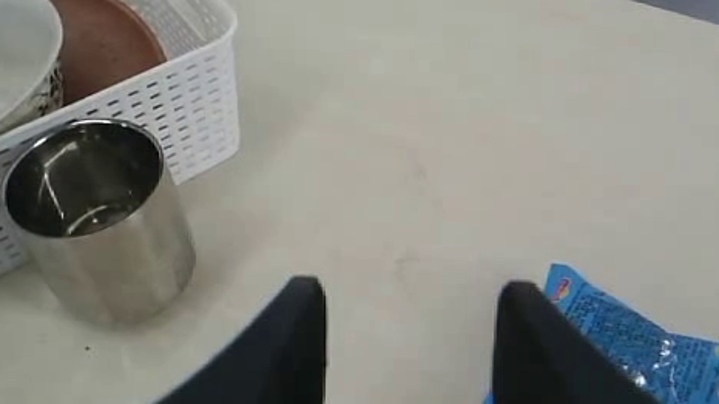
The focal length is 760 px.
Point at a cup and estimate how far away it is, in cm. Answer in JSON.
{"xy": [90, 196], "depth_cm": 34.9}
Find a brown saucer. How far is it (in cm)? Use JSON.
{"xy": [110, 45], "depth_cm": 43.4}
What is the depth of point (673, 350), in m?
0.315
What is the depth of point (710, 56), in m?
0.487
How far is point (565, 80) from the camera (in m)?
0.473
